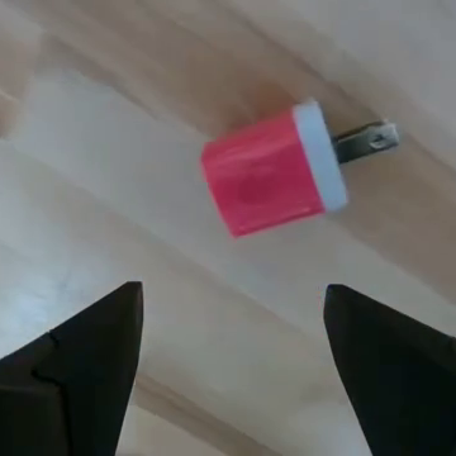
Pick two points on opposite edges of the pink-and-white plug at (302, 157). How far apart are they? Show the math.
Physical size ≈ 2.7 cm
Edges: (284, 114), (325, 212)
Apparent size = √((325 − 284)² + (212 − 114)²) = 106 px
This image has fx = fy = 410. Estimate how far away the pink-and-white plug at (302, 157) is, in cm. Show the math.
Distance = focal length × physical size / apparent size = 410 × 2.7 / 106 = 10.4 cm
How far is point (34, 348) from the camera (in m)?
0.07
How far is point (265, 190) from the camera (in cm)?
10.6
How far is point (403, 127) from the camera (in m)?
0.12
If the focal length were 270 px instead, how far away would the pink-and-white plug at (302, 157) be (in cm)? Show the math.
Distance = focal length × physical size / apparent size = 270 × 2.7 / 106 = 6.9 cm
